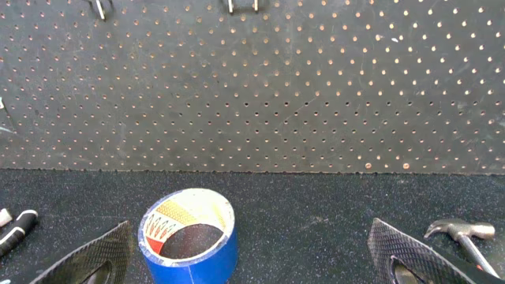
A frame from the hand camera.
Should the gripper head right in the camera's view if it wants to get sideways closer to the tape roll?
no
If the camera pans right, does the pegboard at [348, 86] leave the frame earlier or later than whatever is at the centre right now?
later
